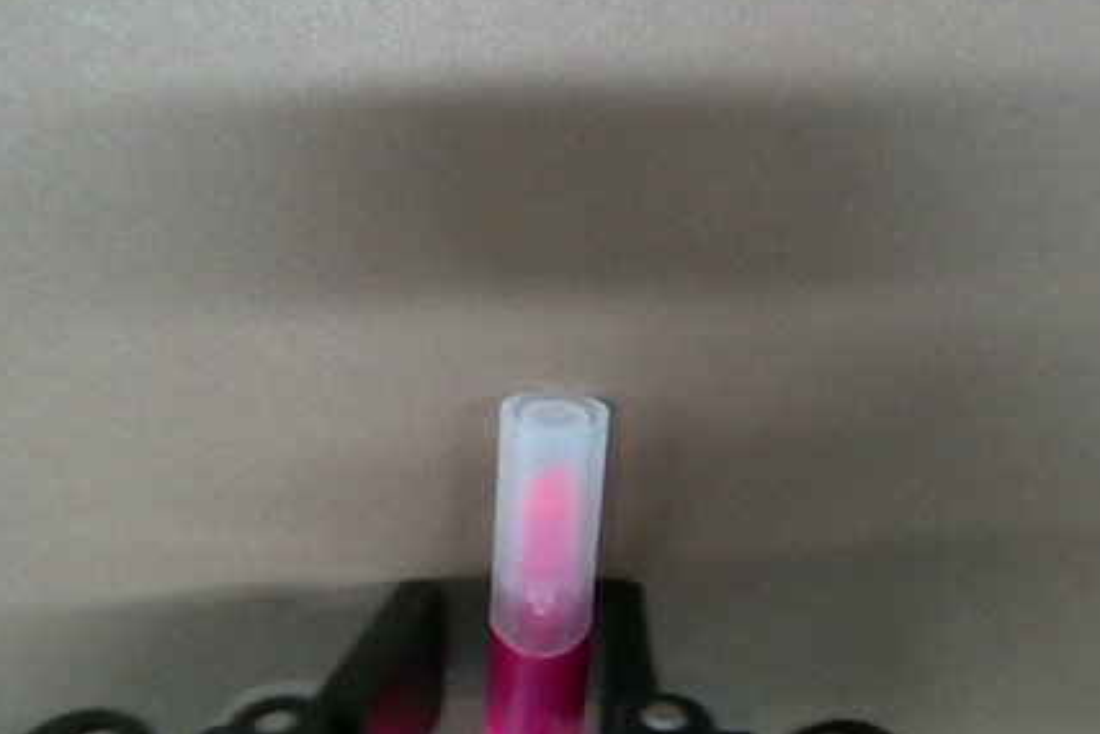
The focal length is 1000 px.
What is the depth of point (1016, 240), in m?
0.14
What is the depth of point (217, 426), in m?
0.14
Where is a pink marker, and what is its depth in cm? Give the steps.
Position in the image: (550, 470)
Edge pixels: (493, 631), (589, 636)
Span in pixels = √((589 − 493)² + (636 − 631)²) = 96 px
True span ≈ 1.4 cm
Distance = focal length × true span / span in pixels = 1000 × 1.4 / 96 = 14.6 cm
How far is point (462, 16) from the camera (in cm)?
13.2
